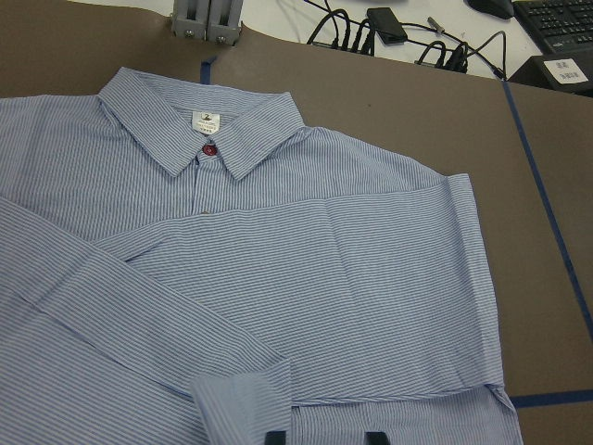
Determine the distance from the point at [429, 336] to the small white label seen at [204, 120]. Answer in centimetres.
Around 28.9 centimetres.
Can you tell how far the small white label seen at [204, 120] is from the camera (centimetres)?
Around 41.5 centimetres.
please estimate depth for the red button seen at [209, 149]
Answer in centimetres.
Around 40.2 centimetres.
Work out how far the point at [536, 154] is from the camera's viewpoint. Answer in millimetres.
Around 540 millimetres.
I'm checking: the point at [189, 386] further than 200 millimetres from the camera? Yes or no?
Yes.
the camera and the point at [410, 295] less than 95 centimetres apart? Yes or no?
Yes.
